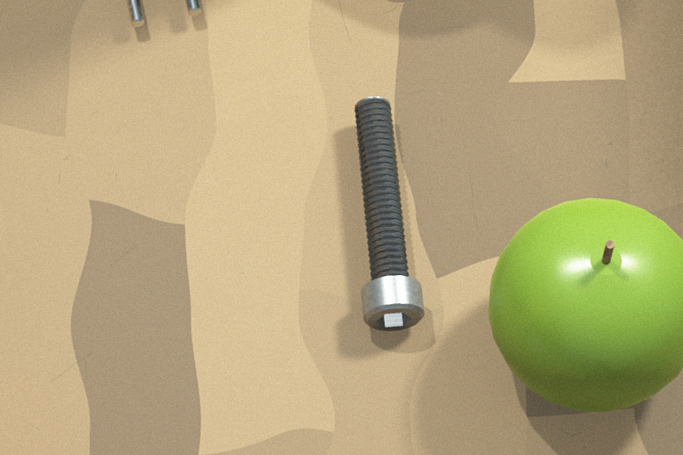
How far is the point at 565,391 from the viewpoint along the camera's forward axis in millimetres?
565

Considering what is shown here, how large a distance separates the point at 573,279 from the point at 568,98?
0.356ft

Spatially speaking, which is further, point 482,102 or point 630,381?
point 482,102

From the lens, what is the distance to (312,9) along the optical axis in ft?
2.181

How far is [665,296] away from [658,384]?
0.027 metres

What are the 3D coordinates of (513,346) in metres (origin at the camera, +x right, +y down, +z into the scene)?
(0.049, 0.034, 0.568)

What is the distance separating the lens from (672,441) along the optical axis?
59.3 cm

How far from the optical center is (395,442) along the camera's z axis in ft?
1.948

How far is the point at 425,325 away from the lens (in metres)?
0.611

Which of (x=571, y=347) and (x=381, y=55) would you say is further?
(x=381, y=55)

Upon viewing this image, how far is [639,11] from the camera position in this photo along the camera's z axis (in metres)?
0.663

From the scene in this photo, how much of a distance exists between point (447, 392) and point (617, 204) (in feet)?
0.257

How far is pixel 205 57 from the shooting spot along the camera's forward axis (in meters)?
0.656

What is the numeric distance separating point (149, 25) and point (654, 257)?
0.649ft

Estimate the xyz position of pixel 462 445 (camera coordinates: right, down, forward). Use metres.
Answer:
(0.036, 0.065, 0.593)

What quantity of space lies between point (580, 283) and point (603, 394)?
0.033 m

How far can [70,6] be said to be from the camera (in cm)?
66.6

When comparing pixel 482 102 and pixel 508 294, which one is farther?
pixel 482 102

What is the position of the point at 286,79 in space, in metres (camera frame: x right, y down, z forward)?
(-0.018, -0.048, 0.652)

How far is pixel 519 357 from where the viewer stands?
22.38 inches

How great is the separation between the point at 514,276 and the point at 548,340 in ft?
0.072
